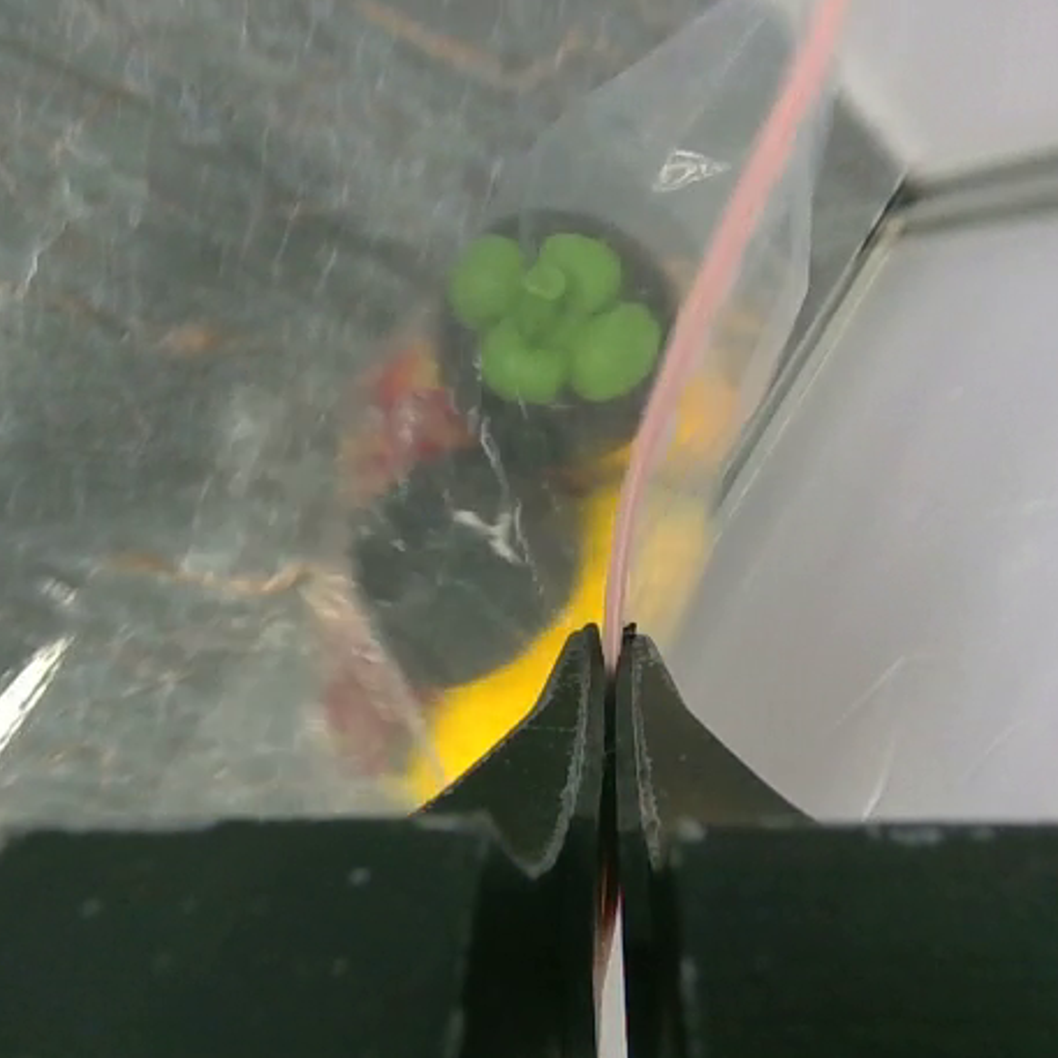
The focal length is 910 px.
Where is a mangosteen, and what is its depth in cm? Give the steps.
Location: (554, 281)
Endpoints: (511, 461), (586, 215)
Size in the image = sqrt((586 - 511)**2 + (461 - 215)**2) = 257 px
True size ~ 13.4 cm
Depth = focal length * true size / size in the image = 910 * 13.4 / 257 = 47.4 cm
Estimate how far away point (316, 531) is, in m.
0.425
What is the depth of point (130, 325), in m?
0.376
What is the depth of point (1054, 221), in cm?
50.4
